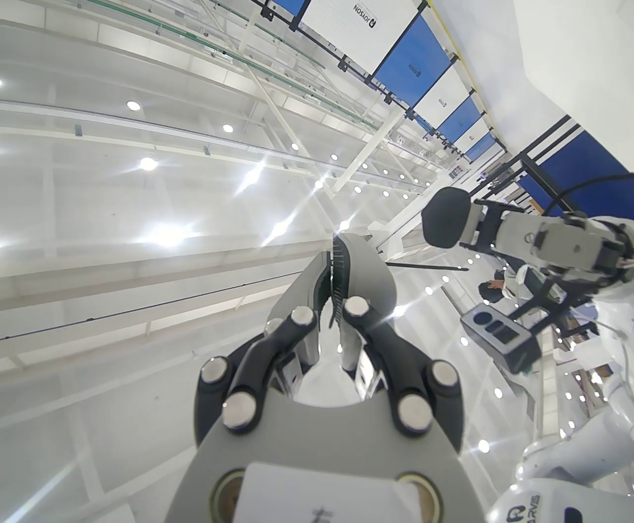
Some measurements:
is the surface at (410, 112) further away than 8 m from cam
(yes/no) No
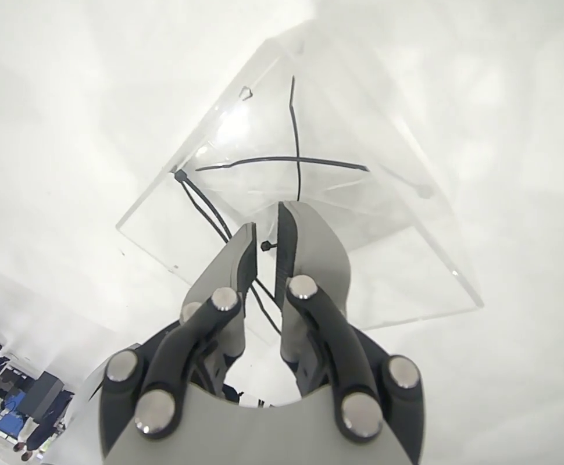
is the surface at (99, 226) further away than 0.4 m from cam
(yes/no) No
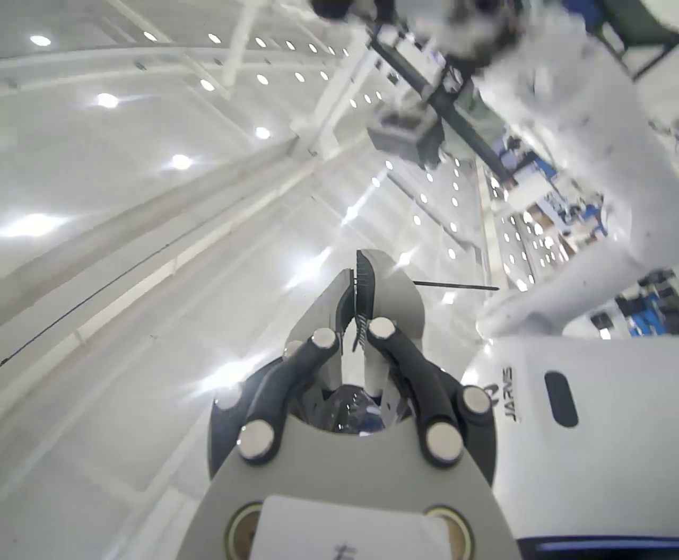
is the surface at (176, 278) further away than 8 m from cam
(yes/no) No
